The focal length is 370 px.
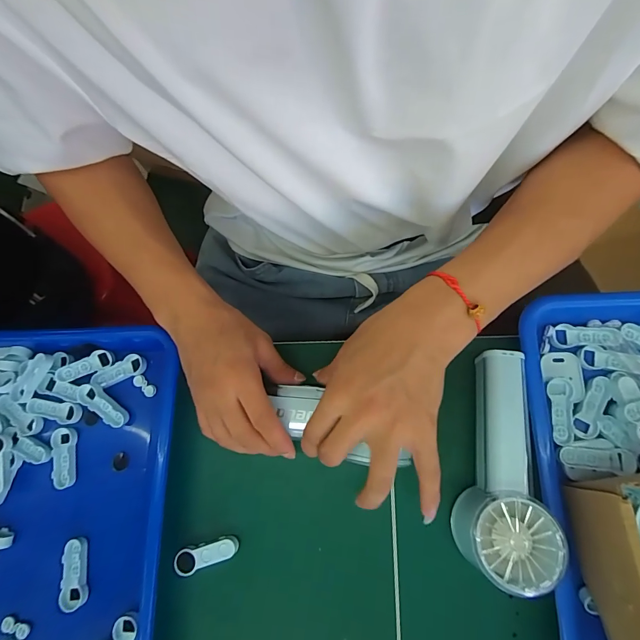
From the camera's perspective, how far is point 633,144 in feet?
0.692

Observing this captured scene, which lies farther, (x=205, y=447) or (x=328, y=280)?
(x=328, y=280)

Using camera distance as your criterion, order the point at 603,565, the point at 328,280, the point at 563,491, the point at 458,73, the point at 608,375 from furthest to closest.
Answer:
the point at 328,280
the point at 608,375
the point at 563,491
the point at 603,565
the point at 458,73

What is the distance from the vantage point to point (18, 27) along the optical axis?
0.180 meters

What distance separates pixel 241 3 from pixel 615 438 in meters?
0.364

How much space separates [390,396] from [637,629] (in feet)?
0.574

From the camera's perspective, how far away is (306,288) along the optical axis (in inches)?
16.12

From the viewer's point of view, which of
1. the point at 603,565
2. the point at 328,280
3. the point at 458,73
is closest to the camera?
the point at 458,73

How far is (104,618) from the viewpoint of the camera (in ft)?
0.952

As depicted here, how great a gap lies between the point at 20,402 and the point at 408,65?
39.8 centimetres

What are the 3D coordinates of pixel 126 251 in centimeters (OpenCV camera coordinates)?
(-15.5, -5.5, 29.4)

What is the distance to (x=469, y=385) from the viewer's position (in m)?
0.302

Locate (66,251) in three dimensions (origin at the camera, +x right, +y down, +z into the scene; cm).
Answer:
(-47.5, -12.9, 68.7)

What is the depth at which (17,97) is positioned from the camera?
0.220m

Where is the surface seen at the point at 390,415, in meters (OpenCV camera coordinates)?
(0.044, 0.060, 0.230)

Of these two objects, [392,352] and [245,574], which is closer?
[392,352]

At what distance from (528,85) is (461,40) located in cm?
4.6

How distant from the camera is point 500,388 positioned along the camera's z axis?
0.879 feet

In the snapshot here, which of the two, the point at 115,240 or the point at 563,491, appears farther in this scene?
the point at 115,240

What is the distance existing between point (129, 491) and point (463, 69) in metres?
0.382

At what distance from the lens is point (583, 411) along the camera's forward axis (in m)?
0.285

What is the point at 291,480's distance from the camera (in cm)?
34.0

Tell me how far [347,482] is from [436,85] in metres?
0.308
